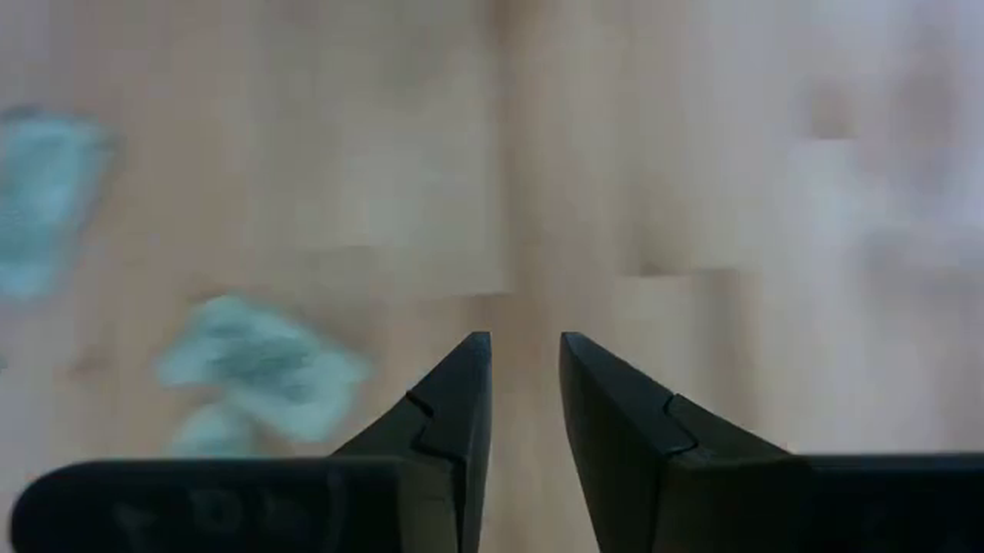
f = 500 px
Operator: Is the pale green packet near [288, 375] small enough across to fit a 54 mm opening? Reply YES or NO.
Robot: YES.
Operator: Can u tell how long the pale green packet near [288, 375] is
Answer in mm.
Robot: About 57 mm.
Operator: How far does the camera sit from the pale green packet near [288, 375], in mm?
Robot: About 160 mm.
